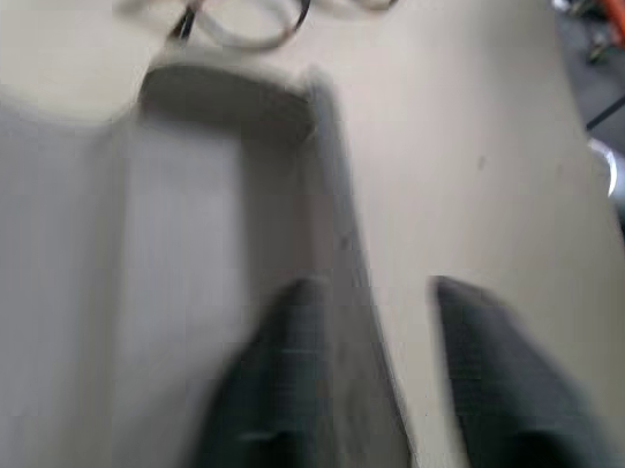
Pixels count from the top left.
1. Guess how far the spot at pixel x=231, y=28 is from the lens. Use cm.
Around 17.9 centimetres.
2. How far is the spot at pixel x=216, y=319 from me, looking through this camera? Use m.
I'd estimate 0.123 metres.
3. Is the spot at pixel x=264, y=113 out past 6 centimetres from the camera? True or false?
true
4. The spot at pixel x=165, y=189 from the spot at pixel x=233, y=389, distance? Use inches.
3.4 inches or so.
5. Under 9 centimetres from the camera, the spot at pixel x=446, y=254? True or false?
false
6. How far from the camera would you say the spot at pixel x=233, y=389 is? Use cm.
It's roughly 6.7 centimetres from the lens.
